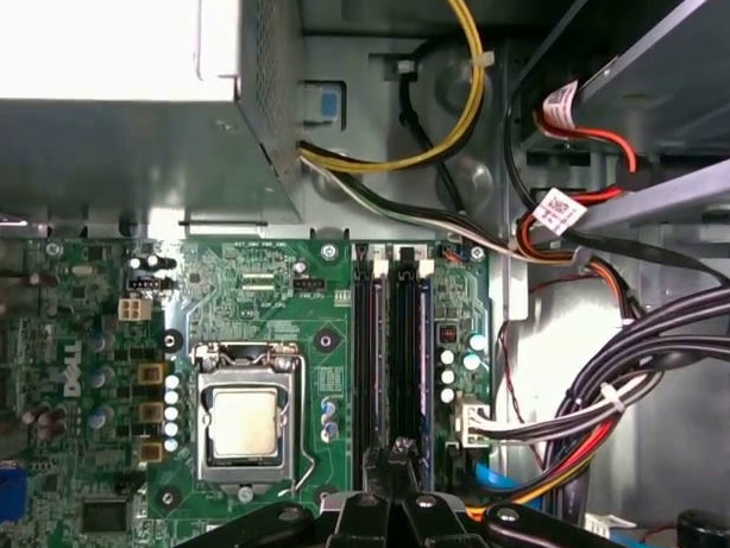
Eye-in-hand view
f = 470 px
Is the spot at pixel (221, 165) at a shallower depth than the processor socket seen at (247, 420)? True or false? true
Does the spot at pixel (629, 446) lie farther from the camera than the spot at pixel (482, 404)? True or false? true
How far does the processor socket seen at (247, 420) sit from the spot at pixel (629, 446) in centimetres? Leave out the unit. 20.2
